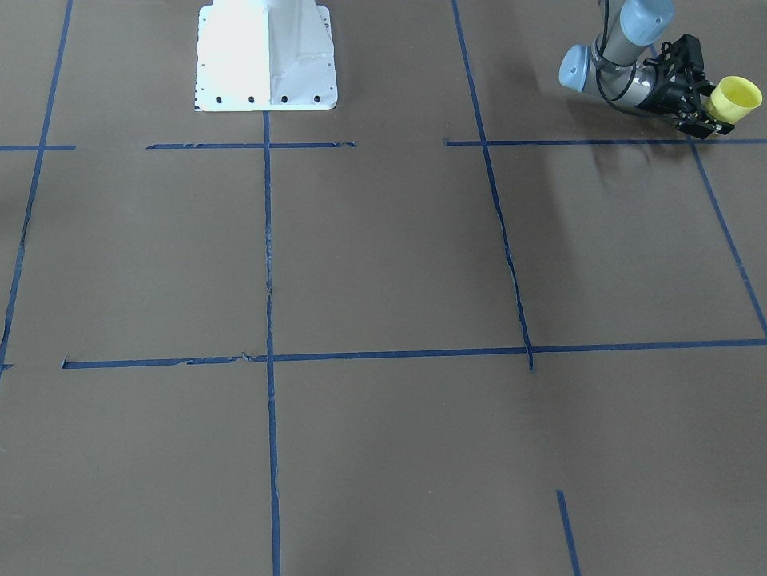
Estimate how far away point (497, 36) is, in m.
1.138
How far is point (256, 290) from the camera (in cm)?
88.2
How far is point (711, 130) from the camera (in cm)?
100.1
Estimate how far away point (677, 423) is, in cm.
82.3
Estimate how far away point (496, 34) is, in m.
1.139
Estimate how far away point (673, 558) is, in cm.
75.1
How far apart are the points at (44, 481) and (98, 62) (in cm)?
76.9
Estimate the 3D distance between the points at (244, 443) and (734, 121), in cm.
104.4
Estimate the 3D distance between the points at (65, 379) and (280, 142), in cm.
54.1
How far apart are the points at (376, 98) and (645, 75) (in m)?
0.473
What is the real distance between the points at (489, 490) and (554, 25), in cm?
95.8
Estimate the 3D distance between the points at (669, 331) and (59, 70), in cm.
117.7
